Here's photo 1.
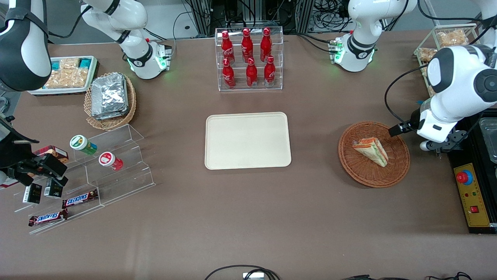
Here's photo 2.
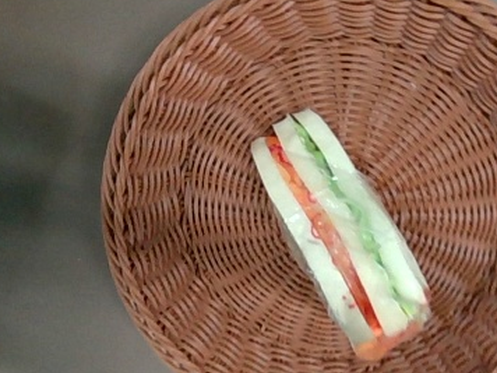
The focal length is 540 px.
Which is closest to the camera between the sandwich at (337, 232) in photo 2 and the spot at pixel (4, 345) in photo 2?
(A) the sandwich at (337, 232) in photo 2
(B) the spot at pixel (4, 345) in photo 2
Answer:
A
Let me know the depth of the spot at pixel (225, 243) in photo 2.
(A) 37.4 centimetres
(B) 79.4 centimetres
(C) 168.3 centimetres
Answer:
A
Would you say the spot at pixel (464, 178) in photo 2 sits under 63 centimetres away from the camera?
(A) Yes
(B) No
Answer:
A
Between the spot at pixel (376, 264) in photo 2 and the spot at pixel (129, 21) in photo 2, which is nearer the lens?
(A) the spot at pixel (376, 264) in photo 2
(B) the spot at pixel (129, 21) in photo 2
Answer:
A
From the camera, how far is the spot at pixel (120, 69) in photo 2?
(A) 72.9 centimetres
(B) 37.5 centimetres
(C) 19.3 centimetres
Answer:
B
